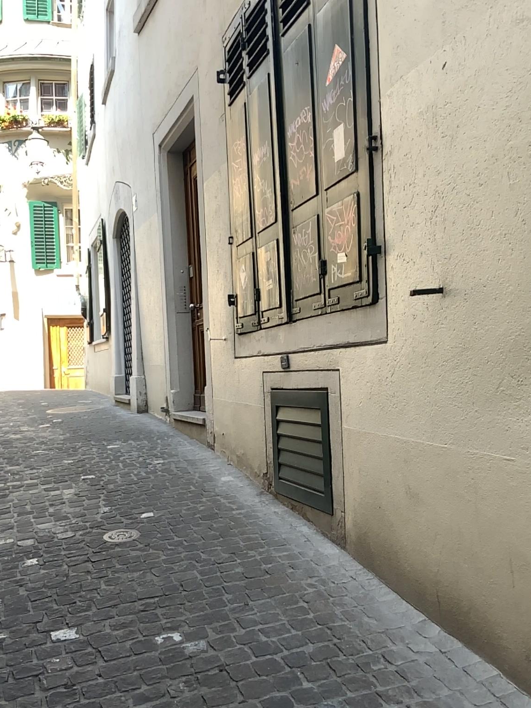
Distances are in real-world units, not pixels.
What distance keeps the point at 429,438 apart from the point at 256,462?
2171 millimetres

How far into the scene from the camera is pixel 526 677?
2280 mm

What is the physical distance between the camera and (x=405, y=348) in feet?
9.51

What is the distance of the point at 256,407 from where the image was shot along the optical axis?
4.71 meters

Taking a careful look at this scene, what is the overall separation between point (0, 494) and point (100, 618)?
6.71ft

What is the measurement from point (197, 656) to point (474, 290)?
1.58 m

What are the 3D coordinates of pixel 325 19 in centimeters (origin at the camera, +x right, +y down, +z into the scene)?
(28, -157, 351)

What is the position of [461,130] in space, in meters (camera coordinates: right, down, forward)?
(0.64, -0.74, 2.45)

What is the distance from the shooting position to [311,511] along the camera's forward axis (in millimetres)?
3900

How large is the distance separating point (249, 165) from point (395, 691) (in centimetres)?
312

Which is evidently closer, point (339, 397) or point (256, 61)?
point (339, 397)

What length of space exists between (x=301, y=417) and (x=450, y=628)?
5.11 ft

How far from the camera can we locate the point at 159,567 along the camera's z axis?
3.42 m

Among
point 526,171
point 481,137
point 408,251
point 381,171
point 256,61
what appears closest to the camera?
point 526,171

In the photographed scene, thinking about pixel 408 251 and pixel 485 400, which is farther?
pixel 408 251

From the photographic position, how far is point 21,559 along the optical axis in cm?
356

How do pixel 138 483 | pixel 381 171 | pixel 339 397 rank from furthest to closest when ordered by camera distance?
pixel 138 483, pixel 339 397, pixel 381 171

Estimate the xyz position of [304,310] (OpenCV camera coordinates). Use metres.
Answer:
(0.21, -0.23, 3.88)

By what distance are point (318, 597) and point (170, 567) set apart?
2.53ft

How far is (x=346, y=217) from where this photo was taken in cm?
336

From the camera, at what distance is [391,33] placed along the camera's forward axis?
2900mm

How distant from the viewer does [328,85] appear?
11.4 feet

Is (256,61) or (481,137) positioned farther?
(256,61)
